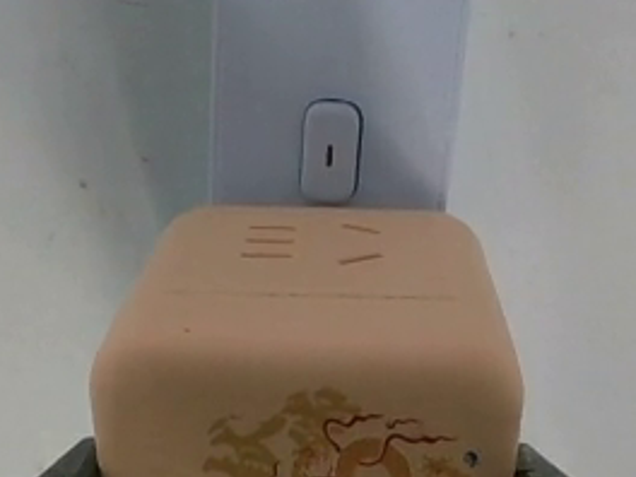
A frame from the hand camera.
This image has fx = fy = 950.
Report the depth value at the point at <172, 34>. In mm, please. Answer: Around 189 mm
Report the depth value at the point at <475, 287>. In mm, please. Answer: Around 136 mm
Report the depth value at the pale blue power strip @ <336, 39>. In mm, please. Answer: Around 186 mm
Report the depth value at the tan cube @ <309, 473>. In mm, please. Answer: Around 118 mm
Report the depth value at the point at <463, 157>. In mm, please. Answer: Around 196 mm
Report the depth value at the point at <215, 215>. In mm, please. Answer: Around 166 mm
